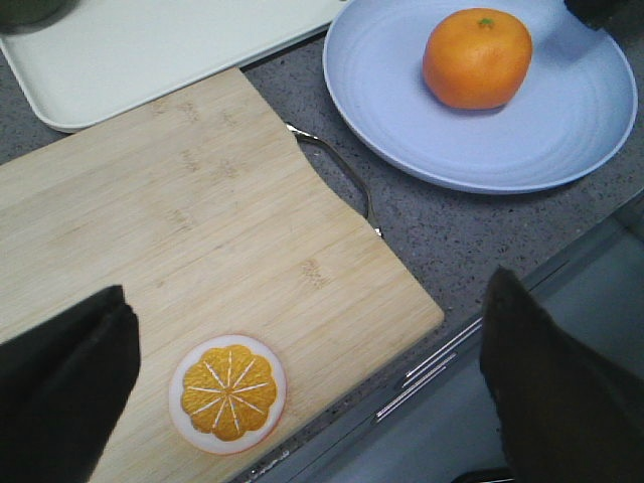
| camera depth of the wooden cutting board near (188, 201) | 31.0 centimetres |
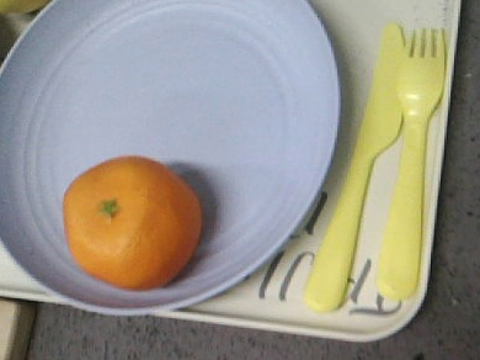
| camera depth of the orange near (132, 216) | 30.2 centimetres |
